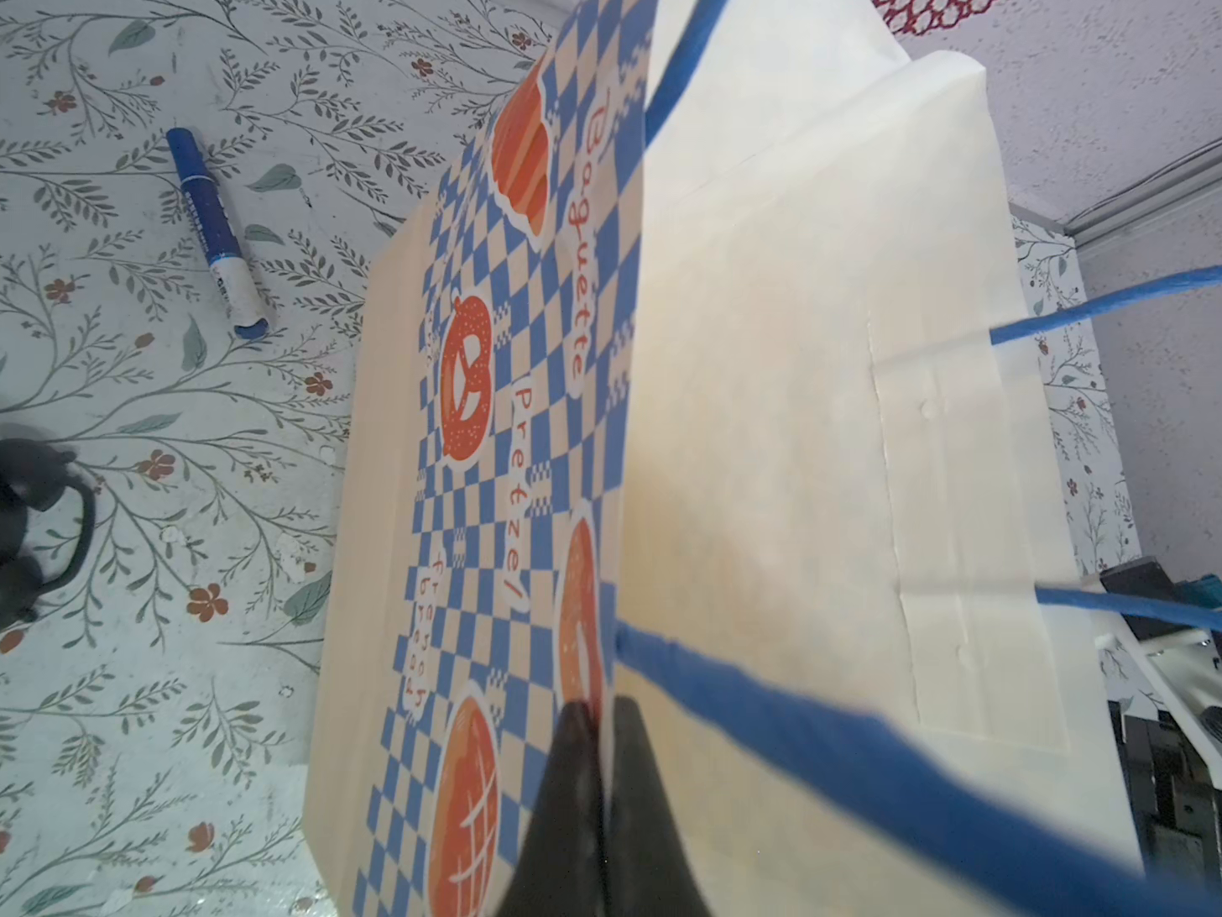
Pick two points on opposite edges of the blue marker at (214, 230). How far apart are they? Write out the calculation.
True size ~ 13.5 cm
Edge pixels: (174, 127), (257, 338)
Apparent size = sqrt((257 - 174)**2 + (338 - 127)**2) = 227 px
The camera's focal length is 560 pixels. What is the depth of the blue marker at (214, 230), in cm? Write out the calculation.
Distance from the camera = focal length * true size / apparent size = 560 * 13.5 / 227 = 33.3 cm
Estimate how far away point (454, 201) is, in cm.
19.8
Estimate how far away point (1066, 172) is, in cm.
69.2
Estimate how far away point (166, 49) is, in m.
0.365
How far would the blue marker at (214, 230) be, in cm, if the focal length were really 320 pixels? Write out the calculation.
Distance from the camera = focal length * true size / apparent size = 320 * 13.5 / 227 = 19.0 cm
